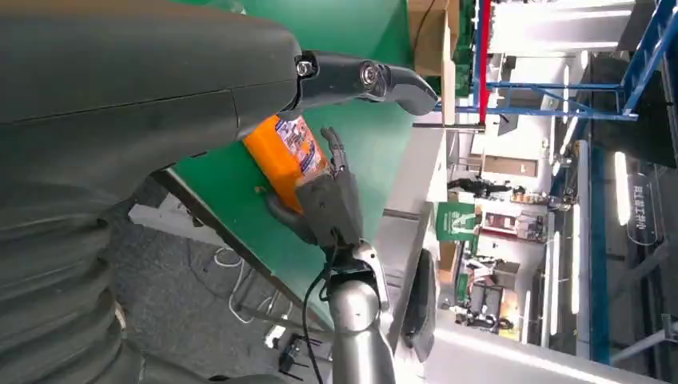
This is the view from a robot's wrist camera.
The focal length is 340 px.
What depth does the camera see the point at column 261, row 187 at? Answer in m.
Maybe 0.460 m.

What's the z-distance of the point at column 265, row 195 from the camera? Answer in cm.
Looks like 46.8 cm.

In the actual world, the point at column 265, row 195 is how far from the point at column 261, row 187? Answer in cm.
Approximately 1.4 cm.

